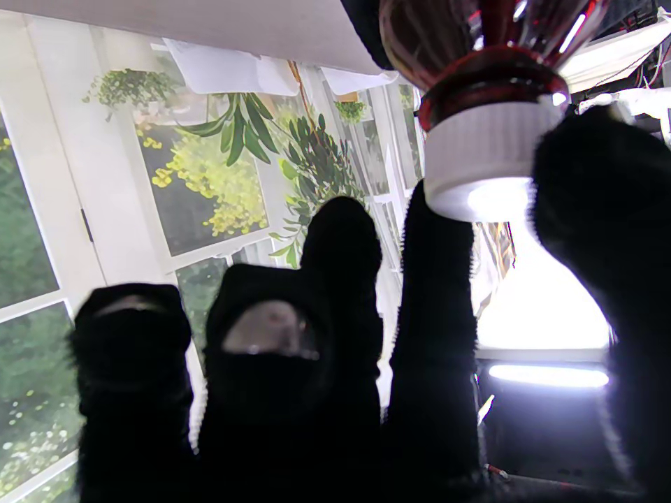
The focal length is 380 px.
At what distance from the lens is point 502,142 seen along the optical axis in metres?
0.090

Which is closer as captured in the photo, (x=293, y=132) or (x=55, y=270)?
(x=55, y=270)

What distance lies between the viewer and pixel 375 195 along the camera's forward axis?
114.1 cm

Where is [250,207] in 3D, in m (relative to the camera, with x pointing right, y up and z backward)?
(-0.143, 0.075, -0.628)

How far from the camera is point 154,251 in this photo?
47.4cm

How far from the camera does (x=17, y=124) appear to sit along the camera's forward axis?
353 millimetres

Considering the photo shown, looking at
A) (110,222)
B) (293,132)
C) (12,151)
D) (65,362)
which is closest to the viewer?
(12,151)

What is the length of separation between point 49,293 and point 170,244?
15.6 centimetres

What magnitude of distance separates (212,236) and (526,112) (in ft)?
1.700

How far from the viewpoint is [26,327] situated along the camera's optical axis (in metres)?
0.350

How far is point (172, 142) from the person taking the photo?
50.1cm

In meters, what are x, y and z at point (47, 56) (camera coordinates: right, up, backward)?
(-0.308, 0.209, -0.377)

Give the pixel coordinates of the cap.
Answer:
[484, 158]

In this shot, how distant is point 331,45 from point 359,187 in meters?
0.394

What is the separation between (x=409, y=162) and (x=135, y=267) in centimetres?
107.9

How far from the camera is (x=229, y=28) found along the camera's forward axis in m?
0.521

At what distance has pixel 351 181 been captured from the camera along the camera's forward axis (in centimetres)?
97.0

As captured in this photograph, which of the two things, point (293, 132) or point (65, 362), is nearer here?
point (65, 362)
